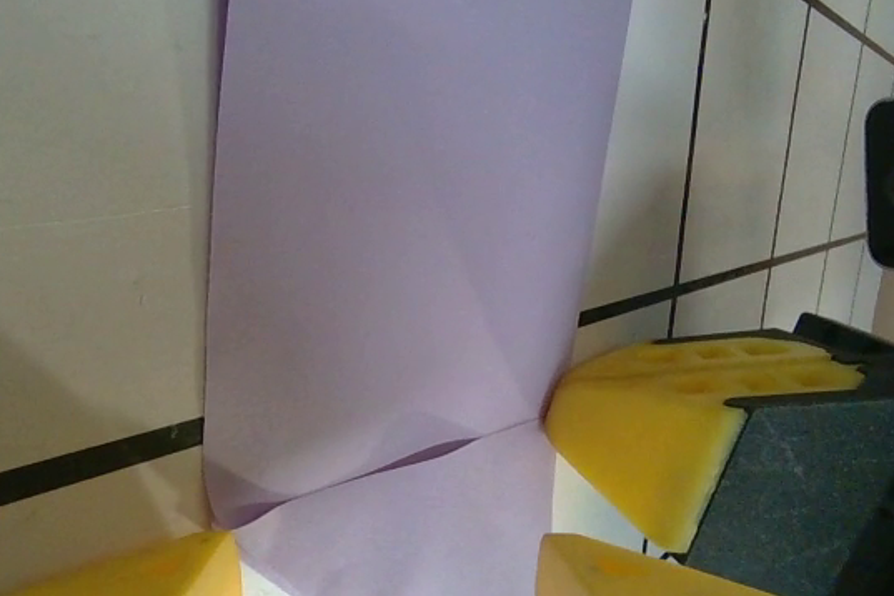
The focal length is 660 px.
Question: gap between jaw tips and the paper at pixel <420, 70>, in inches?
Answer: about 3.0 inches

